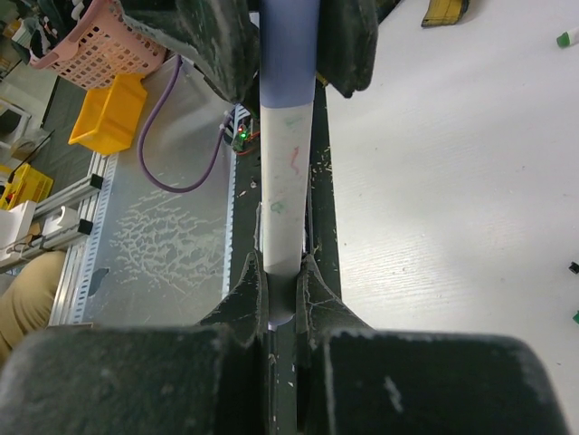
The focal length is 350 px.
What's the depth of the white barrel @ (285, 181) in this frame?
roughly 9.6 cm
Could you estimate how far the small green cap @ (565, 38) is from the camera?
roughly 33.1 cm
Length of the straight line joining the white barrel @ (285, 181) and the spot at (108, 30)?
roughly 80.1 cm
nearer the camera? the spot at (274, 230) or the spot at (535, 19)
the spot at (274, 230)
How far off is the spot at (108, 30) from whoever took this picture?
roughly 70.6 cm
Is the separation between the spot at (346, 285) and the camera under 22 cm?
no
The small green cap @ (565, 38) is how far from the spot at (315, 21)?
roughly 38.6 cm
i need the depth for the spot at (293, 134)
roughly 8.8 cm
